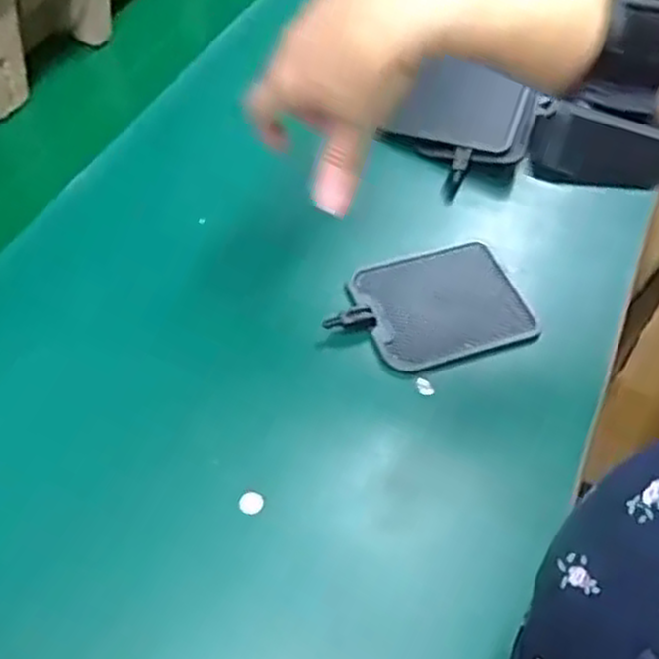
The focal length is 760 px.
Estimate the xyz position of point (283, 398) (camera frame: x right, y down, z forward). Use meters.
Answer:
(-0.030, 0.044, 0.485)

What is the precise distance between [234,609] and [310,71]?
0.945ft

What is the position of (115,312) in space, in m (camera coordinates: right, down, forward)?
(-0.139, -0.011, 0.491)

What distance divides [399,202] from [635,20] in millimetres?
213

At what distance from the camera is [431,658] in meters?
0.416

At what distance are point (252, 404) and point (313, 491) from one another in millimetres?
68

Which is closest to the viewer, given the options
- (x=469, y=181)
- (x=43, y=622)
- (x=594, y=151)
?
(x=594, y=151)

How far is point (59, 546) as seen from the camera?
1.399ft

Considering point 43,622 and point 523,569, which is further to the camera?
point 523,569

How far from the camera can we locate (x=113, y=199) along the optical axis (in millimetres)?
495

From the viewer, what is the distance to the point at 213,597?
0.426 metres

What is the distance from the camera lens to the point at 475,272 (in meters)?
0.468

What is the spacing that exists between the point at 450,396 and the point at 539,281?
0.092 meters

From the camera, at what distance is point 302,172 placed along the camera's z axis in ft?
1.634

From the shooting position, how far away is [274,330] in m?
0.495

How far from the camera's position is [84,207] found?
19.37 inches

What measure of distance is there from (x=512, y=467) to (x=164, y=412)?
21.8 centimetres

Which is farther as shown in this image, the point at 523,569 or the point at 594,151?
the point at 523,569

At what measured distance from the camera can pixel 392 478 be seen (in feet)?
1.523

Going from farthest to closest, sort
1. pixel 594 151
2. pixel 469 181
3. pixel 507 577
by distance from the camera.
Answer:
pixel 469 181, pixel 507 577, pixel 594 151

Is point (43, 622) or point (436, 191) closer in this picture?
point (43, 622)

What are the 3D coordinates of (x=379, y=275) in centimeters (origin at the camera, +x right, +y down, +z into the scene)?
(3.1, -3.3, 45.9)
